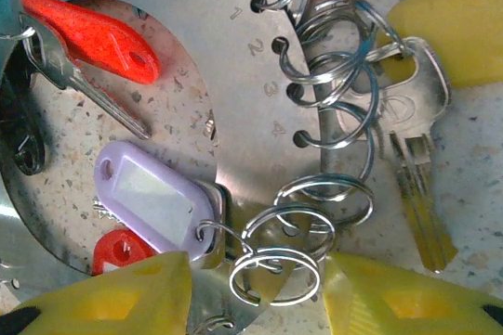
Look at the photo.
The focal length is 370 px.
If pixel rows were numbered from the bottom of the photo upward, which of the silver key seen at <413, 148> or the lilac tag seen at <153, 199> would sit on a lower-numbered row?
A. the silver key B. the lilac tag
B.
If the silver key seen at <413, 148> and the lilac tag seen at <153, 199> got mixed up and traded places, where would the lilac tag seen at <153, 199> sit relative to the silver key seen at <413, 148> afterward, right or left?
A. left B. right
B.
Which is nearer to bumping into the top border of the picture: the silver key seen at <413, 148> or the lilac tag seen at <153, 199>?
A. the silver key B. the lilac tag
A.
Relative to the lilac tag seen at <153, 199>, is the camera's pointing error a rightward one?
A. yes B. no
A.
